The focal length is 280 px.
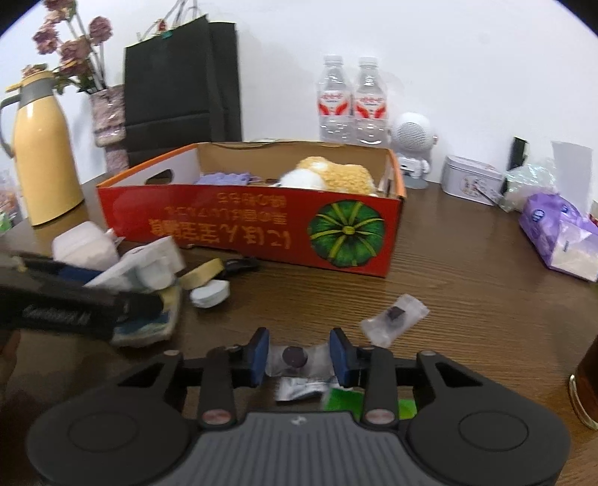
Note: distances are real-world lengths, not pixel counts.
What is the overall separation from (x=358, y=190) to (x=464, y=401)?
0.286 m

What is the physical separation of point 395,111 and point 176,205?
42.7 cm

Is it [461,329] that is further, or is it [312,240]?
[312,240]

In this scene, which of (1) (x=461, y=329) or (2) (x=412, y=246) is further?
(2) (x=412, y=246)

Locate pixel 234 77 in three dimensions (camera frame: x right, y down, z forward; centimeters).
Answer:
(-13.5, -38.8, 45.5)

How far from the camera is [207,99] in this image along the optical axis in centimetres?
40.4

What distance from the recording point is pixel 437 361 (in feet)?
0.266

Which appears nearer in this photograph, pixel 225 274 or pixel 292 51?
pixel 225 274

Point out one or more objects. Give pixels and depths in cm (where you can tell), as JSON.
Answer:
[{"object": "tabletop", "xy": [467, 292], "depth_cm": 21.2}, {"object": "green packet", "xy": [344, 402], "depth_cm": 11.9}, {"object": "dark disc", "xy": [295, 356]}, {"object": "yellow thermos", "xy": [40, 157]}, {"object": "silver wrapper", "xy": [301, 387], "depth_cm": 13.3}]

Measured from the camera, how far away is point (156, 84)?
0.407 metres

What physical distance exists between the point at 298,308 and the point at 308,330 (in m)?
0.022

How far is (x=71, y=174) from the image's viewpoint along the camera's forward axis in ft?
1.275

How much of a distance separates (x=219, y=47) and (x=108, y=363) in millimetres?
532

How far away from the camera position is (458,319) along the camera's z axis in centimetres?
18.5

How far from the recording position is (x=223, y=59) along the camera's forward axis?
40.5cm

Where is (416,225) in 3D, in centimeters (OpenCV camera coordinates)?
(14.1, -5.3, 31.6)

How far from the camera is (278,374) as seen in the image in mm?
138

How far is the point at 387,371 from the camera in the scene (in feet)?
0.258
